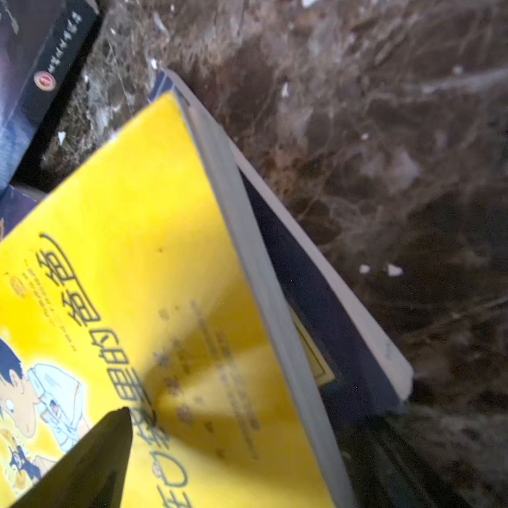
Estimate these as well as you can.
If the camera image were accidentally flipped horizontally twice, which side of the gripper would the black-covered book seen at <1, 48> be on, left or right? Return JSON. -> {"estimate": "left"}
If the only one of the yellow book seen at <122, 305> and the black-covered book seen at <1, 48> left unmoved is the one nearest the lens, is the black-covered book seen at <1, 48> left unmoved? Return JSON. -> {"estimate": "no"}
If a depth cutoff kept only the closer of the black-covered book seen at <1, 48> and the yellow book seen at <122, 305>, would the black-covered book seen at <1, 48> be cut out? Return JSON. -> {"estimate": "yes"}
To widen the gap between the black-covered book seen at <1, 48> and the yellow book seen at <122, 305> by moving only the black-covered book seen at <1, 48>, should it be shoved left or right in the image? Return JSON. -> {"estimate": "left"}
